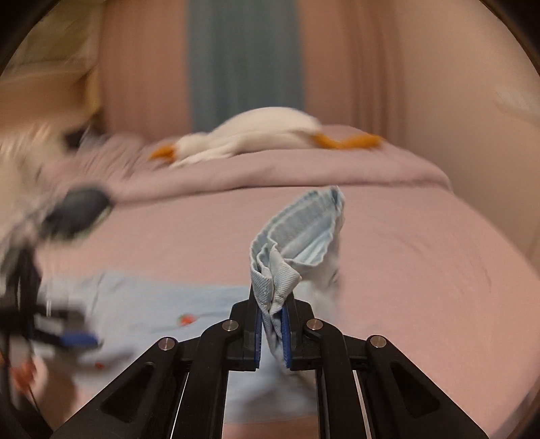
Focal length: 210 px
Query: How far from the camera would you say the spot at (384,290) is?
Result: 9 inches
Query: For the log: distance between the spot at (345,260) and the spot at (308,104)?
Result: 44 inches
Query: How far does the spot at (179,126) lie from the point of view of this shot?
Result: 44 inches
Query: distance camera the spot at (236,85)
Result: 40 inches
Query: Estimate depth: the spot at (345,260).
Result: 12 inches
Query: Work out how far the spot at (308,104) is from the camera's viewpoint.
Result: 42 inches
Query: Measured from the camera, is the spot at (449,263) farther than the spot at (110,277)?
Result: no
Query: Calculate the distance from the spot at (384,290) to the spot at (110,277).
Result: 17 inches
